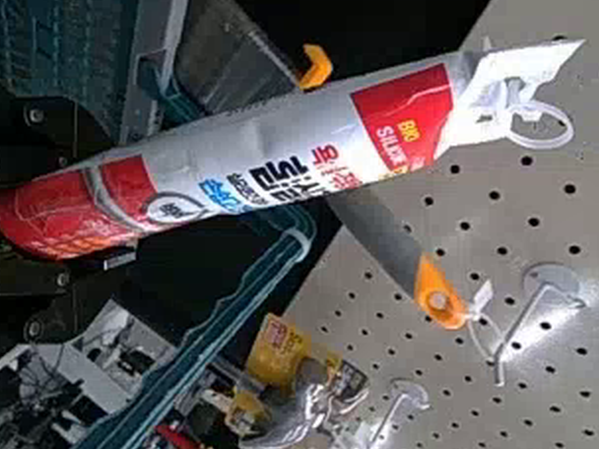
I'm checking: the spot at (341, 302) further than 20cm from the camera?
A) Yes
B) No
A)
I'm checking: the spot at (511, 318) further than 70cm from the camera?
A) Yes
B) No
B)
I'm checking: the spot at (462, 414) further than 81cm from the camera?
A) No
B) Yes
A)
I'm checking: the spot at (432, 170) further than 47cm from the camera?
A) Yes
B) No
B)
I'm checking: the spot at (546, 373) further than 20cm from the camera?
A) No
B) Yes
B)
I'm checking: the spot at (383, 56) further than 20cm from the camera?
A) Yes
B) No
A)
